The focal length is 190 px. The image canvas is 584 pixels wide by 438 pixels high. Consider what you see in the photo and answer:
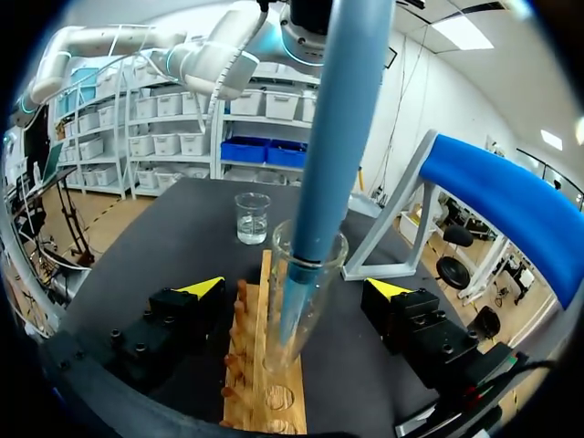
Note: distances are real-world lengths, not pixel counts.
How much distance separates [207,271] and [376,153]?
2.459 meters

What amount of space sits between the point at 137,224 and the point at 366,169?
8.109 ft

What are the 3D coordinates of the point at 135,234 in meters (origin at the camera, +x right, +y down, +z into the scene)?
(-0.344, 0.046, 0.304)

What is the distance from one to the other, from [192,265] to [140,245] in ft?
0.447

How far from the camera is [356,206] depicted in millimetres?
490

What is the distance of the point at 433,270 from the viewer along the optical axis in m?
1.495

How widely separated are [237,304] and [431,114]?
3114 mm

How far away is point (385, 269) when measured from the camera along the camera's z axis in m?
0.326

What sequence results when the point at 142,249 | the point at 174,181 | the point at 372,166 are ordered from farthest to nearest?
the point at 372,166 → the point at 174,181 → the point at 142,249

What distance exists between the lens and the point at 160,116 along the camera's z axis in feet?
4.629

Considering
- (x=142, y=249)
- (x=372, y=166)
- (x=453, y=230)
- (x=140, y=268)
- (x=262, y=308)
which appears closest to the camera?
(x=262, y=308)

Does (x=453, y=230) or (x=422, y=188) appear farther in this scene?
(x=422, y=188)

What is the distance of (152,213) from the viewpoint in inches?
15.16

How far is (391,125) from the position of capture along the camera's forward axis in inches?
81.59

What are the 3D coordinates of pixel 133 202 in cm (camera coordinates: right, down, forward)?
(-194.3, -13.6, 169.3)

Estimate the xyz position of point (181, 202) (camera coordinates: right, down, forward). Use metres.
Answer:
(-0.311, -0.031, 0.454)

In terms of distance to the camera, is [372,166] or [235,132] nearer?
[235,132]

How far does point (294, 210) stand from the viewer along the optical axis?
510mm

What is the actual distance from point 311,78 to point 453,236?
1682mm

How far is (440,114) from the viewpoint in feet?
6.523

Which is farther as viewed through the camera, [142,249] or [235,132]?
[235,132]

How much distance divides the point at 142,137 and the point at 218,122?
0.905 meters

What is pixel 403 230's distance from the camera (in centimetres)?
200.3
